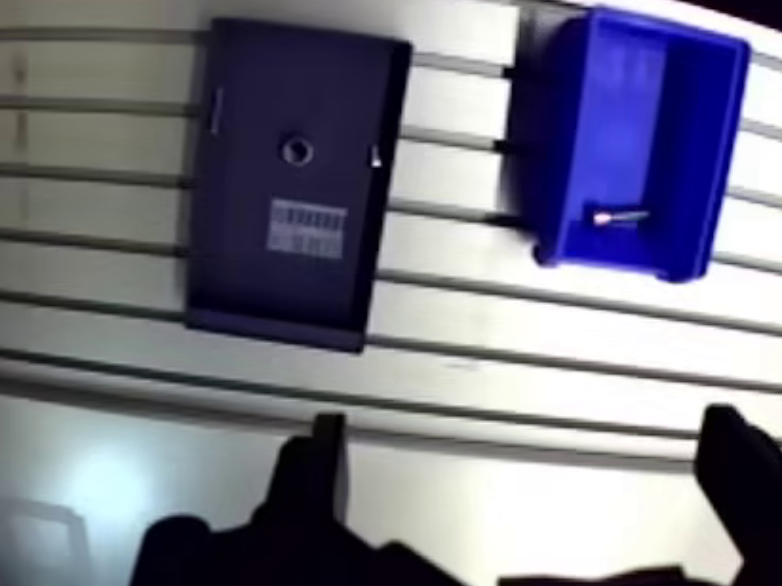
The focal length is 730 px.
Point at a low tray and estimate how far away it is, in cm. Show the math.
Pixel: (293, 175)
Edge pixels: (266, 338), (311, 28)
Apparent size = sqrt((311 - 266)**2 + (338 - 28)**2) = 313 px
Actual size ~ 20.9 cm
Depth = focal length * actual size / apparent size = 730 * 20.9 / 313 = 48.7 cm
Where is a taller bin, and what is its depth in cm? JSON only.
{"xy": [634, 137], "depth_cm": 46.3}
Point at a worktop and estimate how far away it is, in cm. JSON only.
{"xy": [547, 358], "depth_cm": 53.5}
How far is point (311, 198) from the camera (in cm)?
47.7
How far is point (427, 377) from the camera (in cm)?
53.5
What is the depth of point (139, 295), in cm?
51.0
